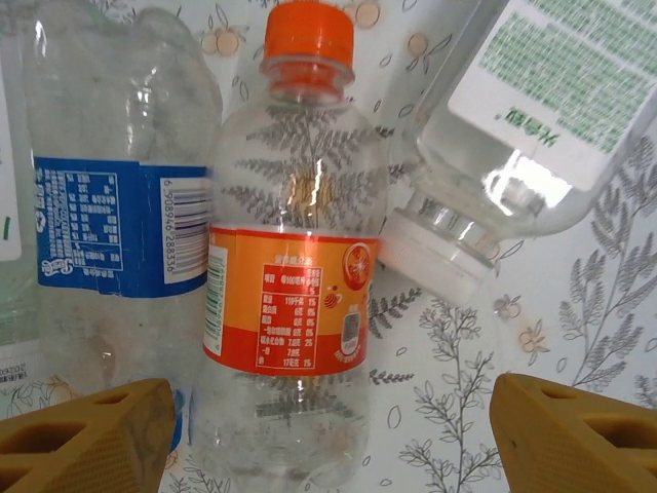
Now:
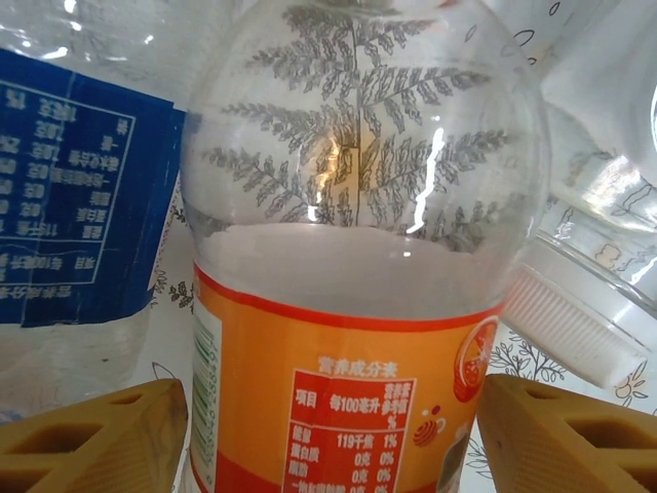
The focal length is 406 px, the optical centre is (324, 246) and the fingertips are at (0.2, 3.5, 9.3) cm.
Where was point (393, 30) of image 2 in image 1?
[329, 113]
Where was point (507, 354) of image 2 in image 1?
[432, 318]
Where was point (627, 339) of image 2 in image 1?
[461, 271]
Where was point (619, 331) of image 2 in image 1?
[454, 265]
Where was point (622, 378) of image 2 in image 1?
[467, 298]
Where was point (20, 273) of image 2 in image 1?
[90, 261]
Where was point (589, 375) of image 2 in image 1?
[446, 298]
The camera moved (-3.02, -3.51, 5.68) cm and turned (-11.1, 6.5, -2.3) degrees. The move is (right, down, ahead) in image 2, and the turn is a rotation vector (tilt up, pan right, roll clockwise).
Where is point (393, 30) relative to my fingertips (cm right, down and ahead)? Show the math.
Same point in image 1: (329, 113)
Lens distortion: small
Corrected for the turn = (329, 113) rotated by (11.1, -6.5, 2.3) degrees = (289, 17)
Disparity in x = 289 − 393 = -104 px
Pixels from centre = 289 − 324 = -35 px
Depth = (focal length × move right − pixels from centre × move ahead) / disparity = (406 × (-3.02) − (-35) × 5.68) / (-104) = (-1226.12 − (-198.8)) / (-104) = -1027.32 / (-104) = 9.9 cm
Right of the camera = (x − centre x) × depth / focal length = (393 − 324) × 9.9 / 406 = 1.7 cm
Down from the camera = (y − centre y) × depth / focal length = (30 − 246) × 9.9 / 406 = -5.3 cm
Offset = (right, down, depth) − fingertips = (1.7, -5.3, 9.9) − (0.2, 3.5, 9.3) = (1.5, -8.8, 0.6) cm
Would the fingertips close on that exact spot? no
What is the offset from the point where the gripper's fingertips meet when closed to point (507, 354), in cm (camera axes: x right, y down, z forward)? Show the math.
Same point in image 1: (432, 318)
Lens distortion: small
Corrected for the turn = (432, 318) rotated by (11.1, -6.5, 2.3) degrees = (381, 241)
Disparity in x = 381 − 507 = -126 px
Pixels from centre = 381 − 324 = 57 px
Depth = (focal length × move right − pixels from centre × move ahead) / disparity = (406 × (-3.02) − 57 × 5.68) / (-126) = (-1226.12 − 323.76) / (-126) = -1549.88 / (-126) = 12.3 cm
Right of the camera = (x − centre x) × depth / focal length = (507 − 324) × 12.3 / 406 = 5.5 cm
Down from the camera = (y − centre y) × depth / focal length = (354 − 246) × 12.3 / 406 = 3.3 cm
Offset = (right, down, depth) − fingertips = (5.5, 3.3, 12.3) − (0.2, 3.5, 9.3) = (5.3, -0.2, 3.0) cm
Would the fingertips close on that exact spot? no
